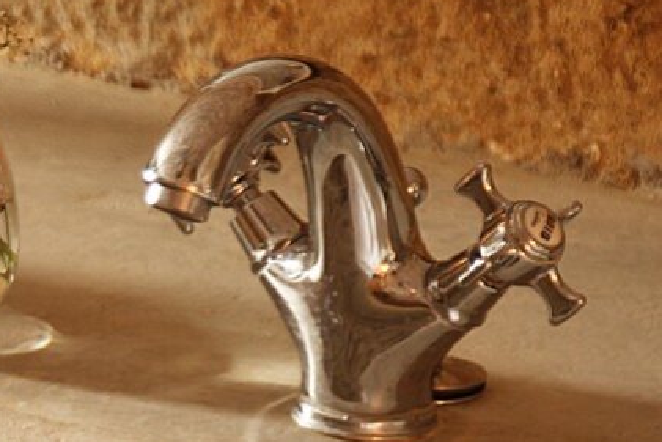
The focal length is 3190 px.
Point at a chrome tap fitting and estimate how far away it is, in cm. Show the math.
Pixel: (348, 241)
Edge pixels: (198, 92), (455, 342)
Size in the image = sqrt((455 - 198)**2 + (342 - 92)**2) = 359 px
True size ~ 12.4 cm
Distance from the camera = focal length * true size / size in the image = 3190 * 12.4 / 359 = 110.2 cm
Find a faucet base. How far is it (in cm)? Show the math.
Pixel: (365, 423)
Edge pixels: (293, 419), (433, 428)
Size in the image = sqrt((433 - 293)**2 + (428 - 419)**2) = 140 px
True size ~ 5.0 cm
Distance from the camera = focal length * true size / size in the image = 3190 * 5.0 / 140 = 113.9 cm
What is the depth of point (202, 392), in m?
1.170
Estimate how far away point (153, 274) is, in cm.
129.8
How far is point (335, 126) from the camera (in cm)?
109.9
